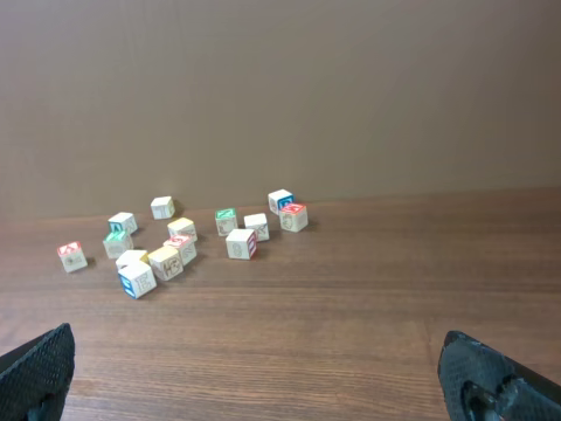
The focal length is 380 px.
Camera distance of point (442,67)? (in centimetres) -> In camera coordinates, point (442,67) has a depth of 53.0 cm.
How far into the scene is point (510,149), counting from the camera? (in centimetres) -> The z-distance from the camera to point (510,149) is 57.0 cm.
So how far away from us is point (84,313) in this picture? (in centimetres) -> The distance from the camera to point (84,313) is 43.3 cm.
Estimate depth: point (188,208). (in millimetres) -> Point (188,208) is at a depth of 678 mm.
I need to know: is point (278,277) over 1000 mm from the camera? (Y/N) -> N
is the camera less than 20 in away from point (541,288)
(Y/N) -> Y
